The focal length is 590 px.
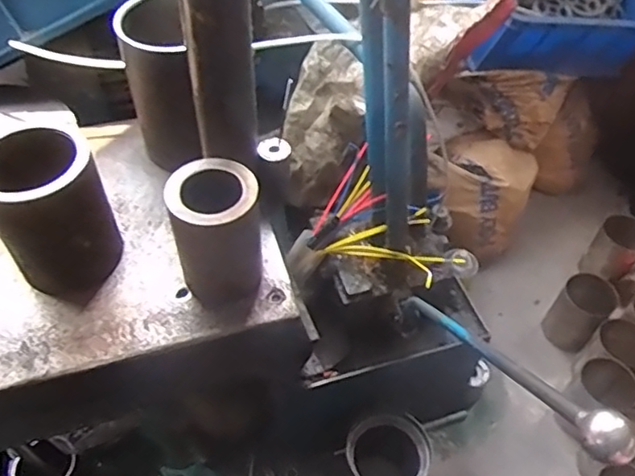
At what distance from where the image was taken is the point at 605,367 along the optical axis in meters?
0.966

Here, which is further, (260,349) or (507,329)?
(507,329)

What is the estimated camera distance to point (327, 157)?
0.844 metres

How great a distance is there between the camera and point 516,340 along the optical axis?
1115mm

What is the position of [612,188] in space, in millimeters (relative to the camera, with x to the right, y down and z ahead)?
(664, -111, 1324)

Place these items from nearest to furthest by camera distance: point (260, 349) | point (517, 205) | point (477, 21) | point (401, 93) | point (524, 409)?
1. point (401, 93)
2. point (260, 349)
3. point (477, 21)
4. point (524, 409)
5. point (517, 205)

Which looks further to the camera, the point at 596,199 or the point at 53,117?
the point at 596,199

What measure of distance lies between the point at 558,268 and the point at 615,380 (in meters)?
0.317

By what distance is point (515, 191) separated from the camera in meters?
1.121

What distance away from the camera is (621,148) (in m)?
1.291

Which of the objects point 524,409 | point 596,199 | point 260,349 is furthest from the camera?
point 596,199

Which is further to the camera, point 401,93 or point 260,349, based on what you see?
point 260,349

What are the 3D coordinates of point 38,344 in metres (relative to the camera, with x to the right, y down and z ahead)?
(-0.288, 0.110, 0.607)

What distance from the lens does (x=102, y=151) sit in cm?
76.9

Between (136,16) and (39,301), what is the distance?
39.6cm

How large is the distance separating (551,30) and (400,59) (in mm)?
582

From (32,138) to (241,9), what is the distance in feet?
0.770

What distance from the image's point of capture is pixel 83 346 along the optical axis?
60.2cm

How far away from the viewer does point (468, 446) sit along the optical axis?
0.977 m

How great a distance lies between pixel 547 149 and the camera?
1.227 meters

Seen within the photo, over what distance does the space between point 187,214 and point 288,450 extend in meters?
0.536

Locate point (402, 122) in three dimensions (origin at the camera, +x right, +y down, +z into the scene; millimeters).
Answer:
(88, -121, 616)

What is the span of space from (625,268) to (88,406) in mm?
982
